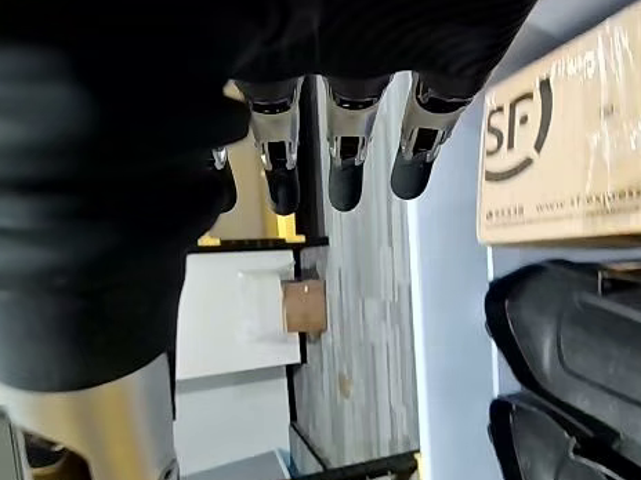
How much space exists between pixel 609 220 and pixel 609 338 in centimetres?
9.7

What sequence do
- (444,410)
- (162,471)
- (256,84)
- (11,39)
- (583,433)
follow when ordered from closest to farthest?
(11,39)
(162,471)
(256,84)
(583,433)
(444,410)

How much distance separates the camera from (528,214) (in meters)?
0.319

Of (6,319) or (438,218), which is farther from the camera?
(438,218)

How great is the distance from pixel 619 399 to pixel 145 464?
1.121ft

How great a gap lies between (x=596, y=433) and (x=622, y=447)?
2.1 centimetres

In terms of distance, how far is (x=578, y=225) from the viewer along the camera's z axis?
0.283 m

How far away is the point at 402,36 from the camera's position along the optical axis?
0.079 metres

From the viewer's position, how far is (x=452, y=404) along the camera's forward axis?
421mm

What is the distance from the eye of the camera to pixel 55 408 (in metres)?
0.058

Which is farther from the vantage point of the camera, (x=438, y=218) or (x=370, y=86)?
(x=438, y=218)

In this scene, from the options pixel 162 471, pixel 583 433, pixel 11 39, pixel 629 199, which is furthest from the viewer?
pixel 583 433

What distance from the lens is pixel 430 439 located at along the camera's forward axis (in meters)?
0.422

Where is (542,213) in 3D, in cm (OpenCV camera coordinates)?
(15.5, -1.8, 30.8)

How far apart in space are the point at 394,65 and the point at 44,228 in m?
0.066

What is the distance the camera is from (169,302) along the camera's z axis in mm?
63

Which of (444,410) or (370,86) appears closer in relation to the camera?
(370,86)

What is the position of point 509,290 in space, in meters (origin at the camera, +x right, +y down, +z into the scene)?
(0.170, 0.046, 0.391)

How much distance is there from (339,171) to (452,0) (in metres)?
0.095

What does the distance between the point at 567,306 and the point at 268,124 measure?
29.8 cm

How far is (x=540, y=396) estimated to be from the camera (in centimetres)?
36.1

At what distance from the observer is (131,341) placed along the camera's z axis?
60mm

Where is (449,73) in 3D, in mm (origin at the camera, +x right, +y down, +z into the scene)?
(26, -34, 92)
